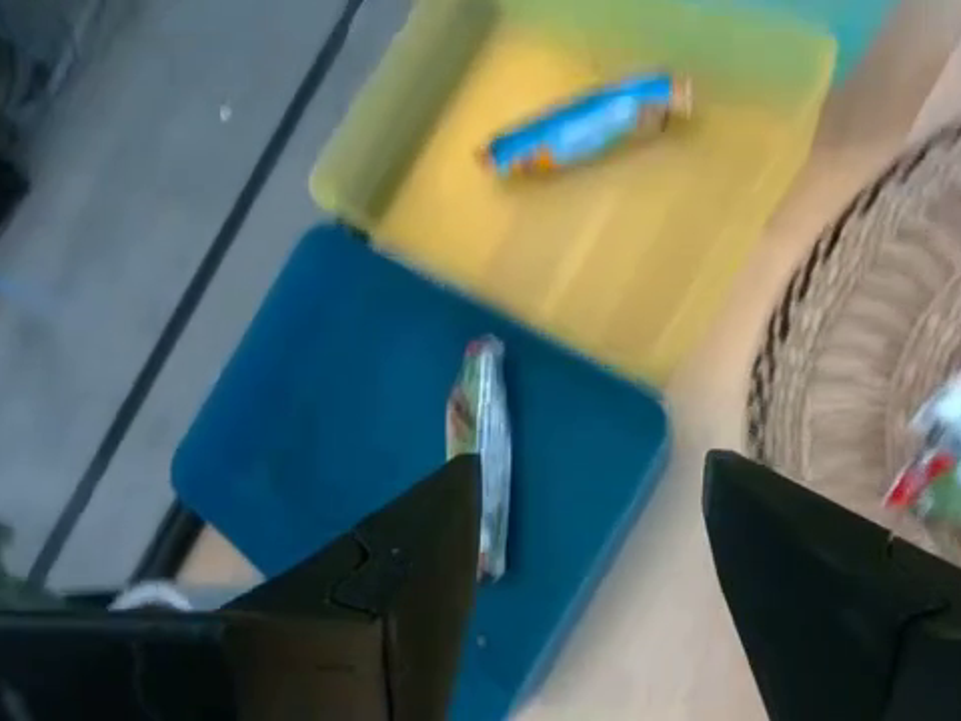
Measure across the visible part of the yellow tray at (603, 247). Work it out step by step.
Real size ≈ 25.4 cm
Edge pixels: (396, 37), (762, 224)
Apparent size = sqrt((762 - 396)^2 + (224 - 37)^2) = 411 px
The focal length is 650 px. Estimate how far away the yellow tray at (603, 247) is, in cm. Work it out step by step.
Depth = focal length * real size / apparent size = 650 * 25.4 / 411 = 40.2 cm
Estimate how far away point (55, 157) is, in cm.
220.0
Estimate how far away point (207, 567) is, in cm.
44.0
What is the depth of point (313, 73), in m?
1.802
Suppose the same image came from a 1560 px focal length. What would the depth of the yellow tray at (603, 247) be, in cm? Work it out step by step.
Depth = focal length * real size / apparent size = 1560 * 25.4 / 411 = 96.4 cm
